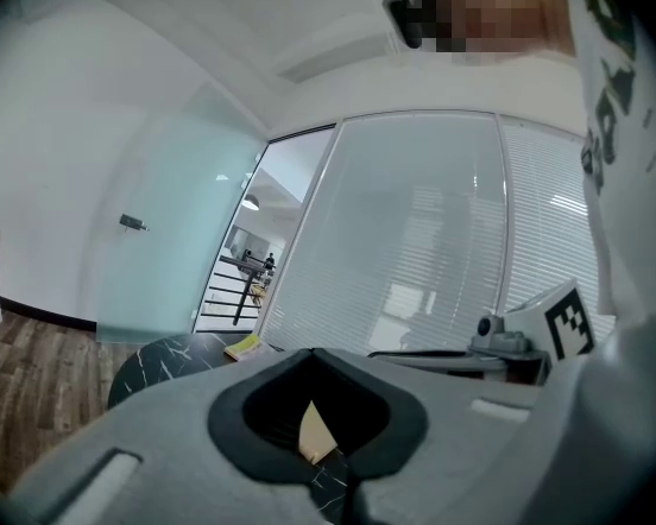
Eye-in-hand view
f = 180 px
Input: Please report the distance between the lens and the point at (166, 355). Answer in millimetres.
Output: Close to 405 millimetres.
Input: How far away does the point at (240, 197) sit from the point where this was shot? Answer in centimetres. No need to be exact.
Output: Estimated at 163 centimetres.
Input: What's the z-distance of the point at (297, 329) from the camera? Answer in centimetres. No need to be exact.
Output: Roughly 93 centimetres from the viewpoint.
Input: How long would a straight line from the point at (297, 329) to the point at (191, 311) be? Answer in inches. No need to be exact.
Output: Roughly 50 inches in a straight line.
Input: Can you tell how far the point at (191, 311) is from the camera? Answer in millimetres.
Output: Maybe 1441 millimetres.
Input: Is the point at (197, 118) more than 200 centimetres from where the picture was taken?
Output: Nope
